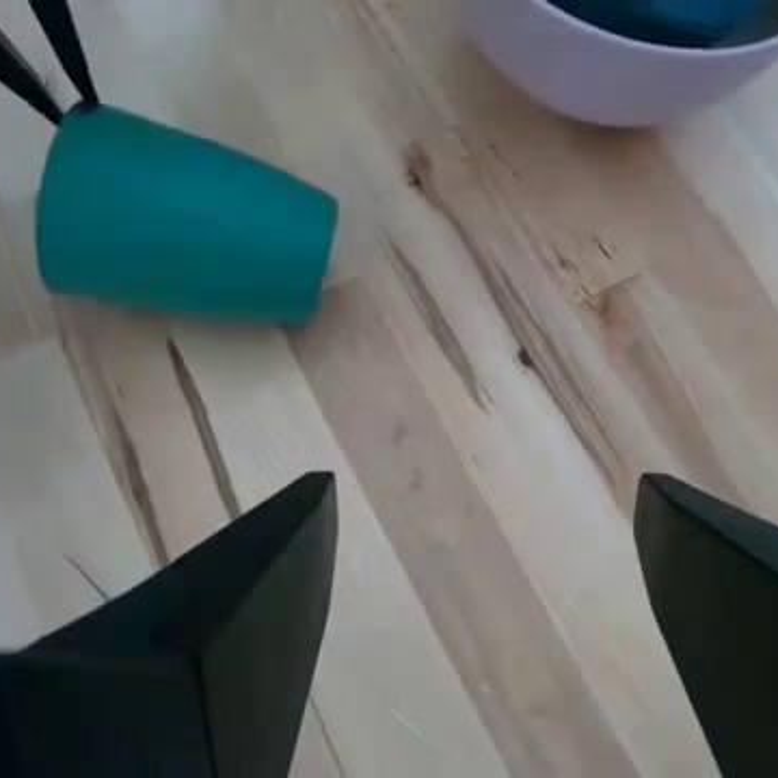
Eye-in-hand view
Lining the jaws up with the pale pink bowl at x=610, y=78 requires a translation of 66 mm to the right and 76 mm up.
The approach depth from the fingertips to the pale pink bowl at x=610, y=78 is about 227 mm.
